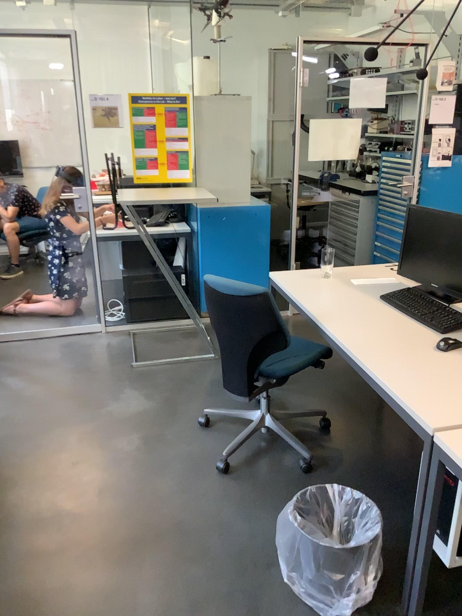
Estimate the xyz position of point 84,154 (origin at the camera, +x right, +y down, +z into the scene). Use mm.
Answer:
(-999, -1009, 3516)

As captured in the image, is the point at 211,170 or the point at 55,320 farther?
the point at 55,320

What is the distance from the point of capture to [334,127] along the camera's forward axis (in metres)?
3.96

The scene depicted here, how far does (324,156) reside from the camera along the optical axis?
3998 millimetres

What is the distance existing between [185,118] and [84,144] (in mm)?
746

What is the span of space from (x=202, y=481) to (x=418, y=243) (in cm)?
157

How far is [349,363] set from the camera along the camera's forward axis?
6.17 ft

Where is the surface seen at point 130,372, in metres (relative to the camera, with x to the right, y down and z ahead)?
(-0.65, 0.47, 3.34)

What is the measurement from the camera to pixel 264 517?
2115 mm

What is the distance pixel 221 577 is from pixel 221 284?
1.09 meters

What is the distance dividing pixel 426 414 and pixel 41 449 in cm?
188

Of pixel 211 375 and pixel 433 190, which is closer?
pixel 211 375

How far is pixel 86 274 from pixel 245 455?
7.25 ft

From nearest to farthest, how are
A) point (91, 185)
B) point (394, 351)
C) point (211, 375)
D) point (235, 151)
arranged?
1. point (394, 351)
2. point (211, 375)
3. point (91, 185)
4. point (235, 151)

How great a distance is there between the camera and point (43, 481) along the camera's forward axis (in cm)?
233

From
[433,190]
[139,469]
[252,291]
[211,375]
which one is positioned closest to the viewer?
[252,291]

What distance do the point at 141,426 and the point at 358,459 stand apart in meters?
1.13

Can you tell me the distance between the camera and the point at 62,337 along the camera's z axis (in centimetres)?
393

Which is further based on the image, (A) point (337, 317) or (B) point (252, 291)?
(A) point (337, 317)

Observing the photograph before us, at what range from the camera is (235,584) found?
181 cm

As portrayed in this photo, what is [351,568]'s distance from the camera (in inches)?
64.8

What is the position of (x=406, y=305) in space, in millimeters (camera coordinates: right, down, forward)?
(800, 20, 2324)

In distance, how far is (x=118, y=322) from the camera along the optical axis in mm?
4086
